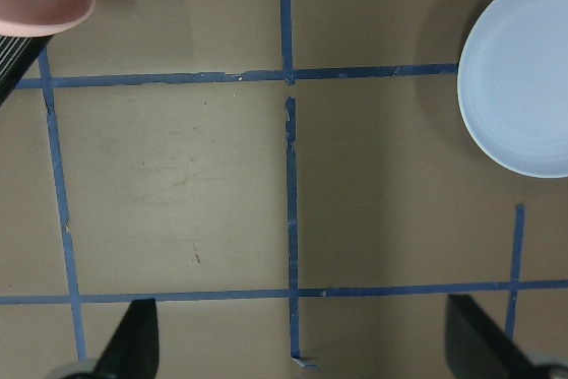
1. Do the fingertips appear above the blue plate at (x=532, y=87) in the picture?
no
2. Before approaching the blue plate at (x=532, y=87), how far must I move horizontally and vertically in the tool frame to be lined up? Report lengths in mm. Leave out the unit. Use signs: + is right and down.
[254, -73]
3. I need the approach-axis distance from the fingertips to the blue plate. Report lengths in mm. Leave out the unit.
317
